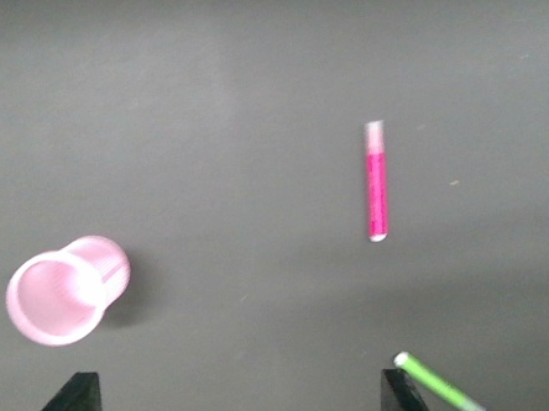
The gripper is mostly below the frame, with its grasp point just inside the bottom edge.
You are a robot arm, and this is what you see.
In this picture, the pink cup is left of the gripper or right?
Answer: left
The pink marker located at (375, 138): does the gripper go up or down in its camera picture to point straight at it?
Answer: up
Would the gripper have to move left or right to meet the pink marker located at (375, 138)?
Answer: right
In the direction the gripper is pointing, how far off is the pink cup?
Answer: 36.8 cm
